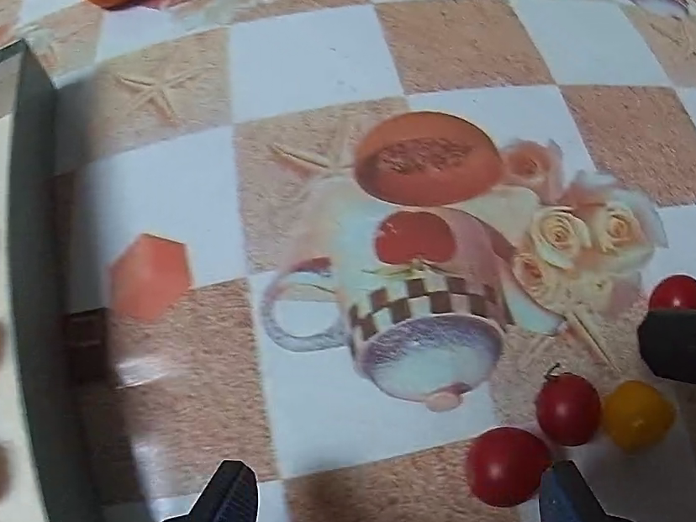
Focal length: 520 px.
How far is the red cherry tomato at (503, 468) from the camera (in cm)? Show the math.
True size ≈ 2.2 cm
Edge pixels: (486, 502), (523, 429)
Apparent size = √((523 - 486)² + (502 - 429)²) = 82 px
Distance from the camera = focal length · true size / apparent size = 520 · 2.2 / 82 = 14.0 cm
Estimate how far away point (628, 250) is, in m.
0.173
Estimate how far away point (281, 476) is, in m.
0.144
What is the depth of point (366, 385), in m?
0.153
